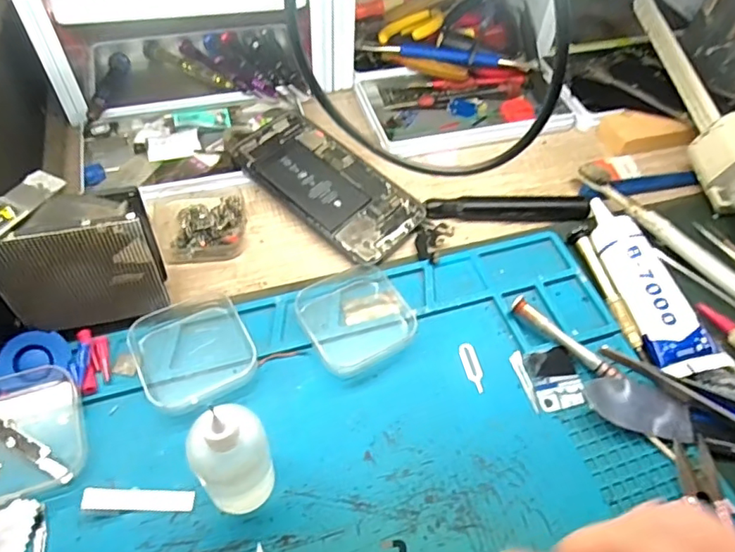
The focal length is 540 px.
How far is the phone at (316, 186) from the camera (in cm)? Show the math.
Edge pixels: (252, 131), (402, 242)
Physical size across the line of sight: about 14.2 cm
Apparent size = sqrt((402 - 252)^2 + (242 - 131)^2) = 187 px
Depth = focal length * physical size / apparent size = 540 * 14.2 / 187 = 41.0 cm
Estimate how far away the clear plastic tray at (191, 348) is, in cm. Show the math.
Edge pixels: (137, 376), (250, 335)
Physical size across the line of sight: about 7.1 cm
Apparent size = sqrt((250 - 137)^2 + (376 - 335)^2) = 120 px
Depth = focal length * physical size / apparent size = 540 * 7.1 / 120 = 31.9 cm
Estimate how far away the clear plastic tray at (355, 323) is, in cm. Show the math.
Edge pixels: (323, 279), (377, 368)
Physical size across the line of sight: about 6.5 cm
Apparent size = sqrt((377 - 323)^2 + (368 - 279)^2) = 104 px
Depth = focal length * physical size / apparent size = 540 * 6.5 / 104 = 33.8 cm
